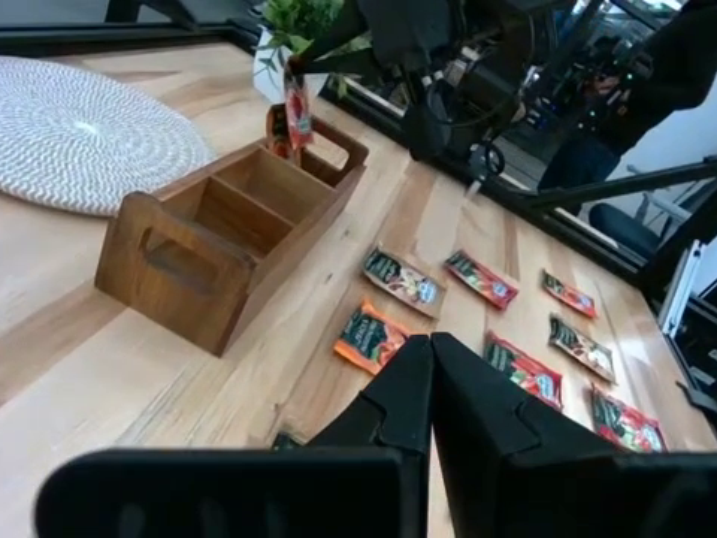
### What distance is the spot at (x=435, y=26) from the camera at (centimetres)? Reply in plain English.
It's 28.9 centimeters away.

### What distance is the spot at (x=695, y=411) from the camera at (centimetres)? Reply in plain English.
It's 49.6 centimeters away.

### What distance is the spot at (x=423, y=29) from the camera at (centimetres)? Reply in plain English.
It's 28.2 centimeters away.

